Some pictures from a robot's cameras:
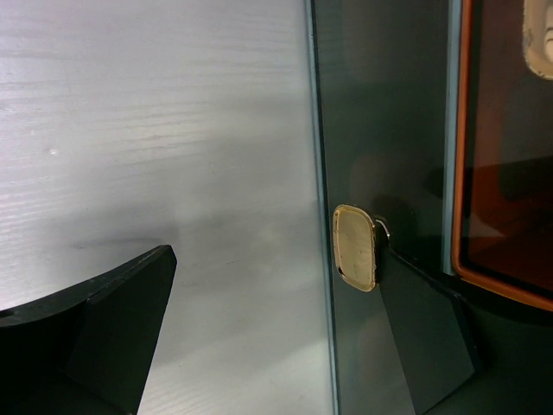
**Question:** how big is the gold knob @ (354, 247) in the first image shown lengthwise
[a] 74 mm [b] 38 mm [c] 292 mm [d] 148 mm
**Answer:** b

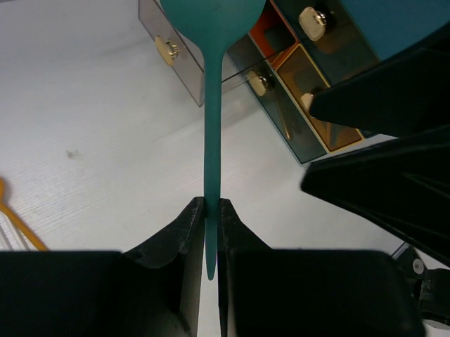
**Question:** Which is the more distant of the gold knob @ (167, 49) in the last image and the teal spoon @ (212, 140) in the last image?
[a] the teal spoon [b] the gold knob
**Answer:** b

